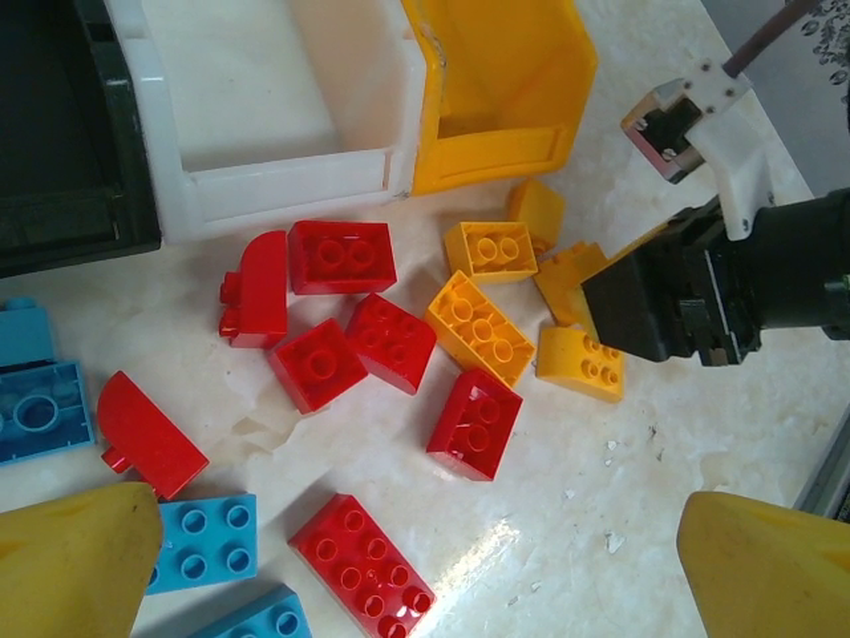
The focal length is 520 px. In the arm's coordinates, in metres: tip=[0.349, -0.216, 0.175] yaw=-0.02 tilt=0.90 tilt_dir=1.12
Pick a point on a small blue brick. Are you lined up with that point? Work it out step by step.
Small blue brick: pixel (210, 532)
Where the gripper would land if lowered vertically: (258, 506)
Error right in the picture: about -0.017 m
Error up in the picture: about -0.010 m
Picture right, in the arm's axes = (cos(yaw), sin(yaw)) = (cos(-0.02), sin(-0.02)) = (1.000, -0.020)
Picture up, in the arm's axes = (-sin(yaw), cos(yaw)) = (0.020, 1.000)
Move = error right * picture right + error up * picture up = -0.017 * (1.000, -0.020) + (-0.010) * (0.020, 1.000) = (-0.017, -0.010) m
New position = tip + move = (0.349, -0.216) + (-0.017, -0.010) = (0.332, -0.226) m
Distance to move = sqrt((-0.017)^2 + (-0.010)^2) = 0.01972 m
Lined up (within 0.02 m)? 0.01972 < 0.02, so yes
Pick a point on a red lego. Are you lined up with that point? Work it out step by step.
Red lego: pixel (340, 544)
Where the gripper would land if lowered vertically: (258, 506)
Error right in the picture: about 0.036 m
Error up in the picture: about -0.015 m
Picture right, in the arm's axes = (cos(yaw), sin(yaw)) = (cos(-0.02), sin(-0.02)) = (1.000, -0.020)
Picture up, in the arm's axes = (-sin(yaw), cos(yaw)) = (0.020, 1.000)
Move = error right * picture right + error up * picture up = 0.036 * (1.000, -0.020) + (-0.015) * (0.020, 1.000) = (0.036, -0.016) m
New position = tip + move = (0.349, -0.216) + (0.036, -0.016) = (0.385, -0.232) m
Distance to move = sqrt(0.036^2 + (-0.016)^2) = 0.039 m
Lined up (within 0.02 m)? 0.039 >= 0.02, so no
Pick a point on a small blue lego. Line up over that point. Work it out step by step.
Small blue lego: pixel (45, 419)
Where the gripper would land if lowered vertically: (258, 506)
Error right in the picture: about -0.079 m
Error up in the picture: about 0.028 m
Picture right, in the arm's axes = (cos(yaw), sin(yaw)) = (cos(-0.02), sin(-0.02)) = (1.000, -0.020)
Picture up, in the arm's axes = (-sin(yaw), cos(yaw)) = (0.020, 1.000)
Move = error right * picture right + error up * picture up = -0.079 * (1.000, -0.020) + 0.028 * (0.020, 1.000) = (-0.078, 0.030) m
New position = tip + move = (0.349, -0.216) + (-0.078, 0.030) = (0.271, -0.186) m
Distance to move = sqrt((-0.078)^2 + 0.030^2) = 0.084 m
Lined up before the move (within 0.02 m)? 0.084 >= 0.02, so no
